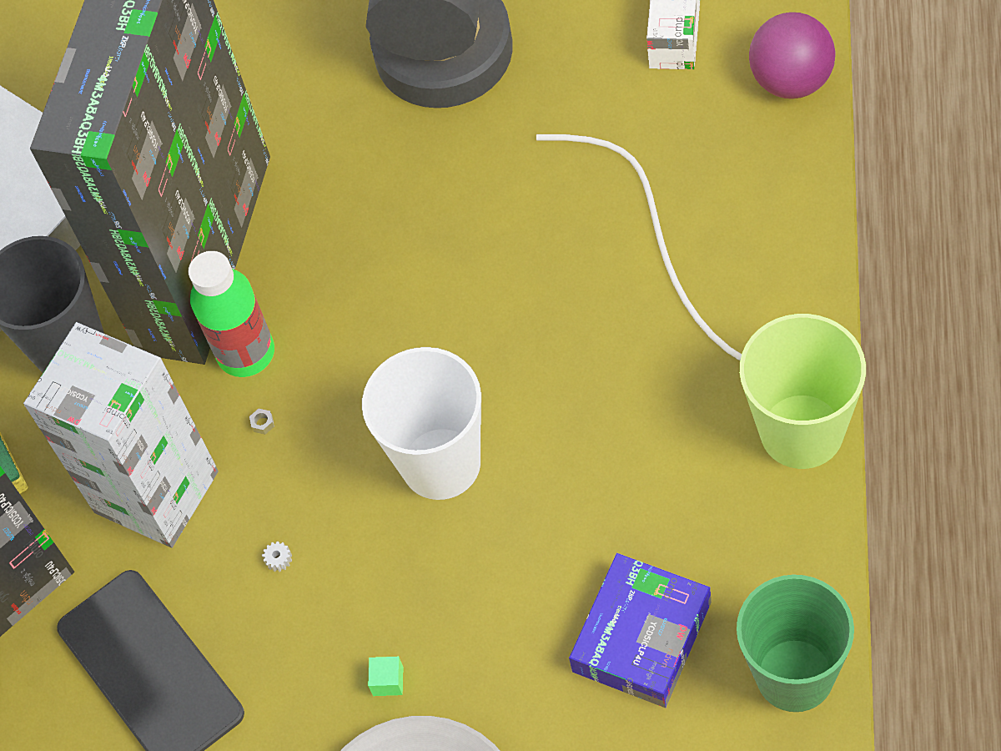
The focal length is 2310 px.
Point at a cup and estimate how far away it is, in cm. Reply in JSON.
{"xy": [426, 418], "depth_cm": 169.5}
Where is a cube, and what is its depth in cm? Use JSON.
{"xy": [385, 676], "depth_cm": 160.5}
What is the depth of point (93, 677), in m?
1.644
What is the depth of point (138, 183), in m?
1.570
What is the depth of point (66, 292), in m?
1.755
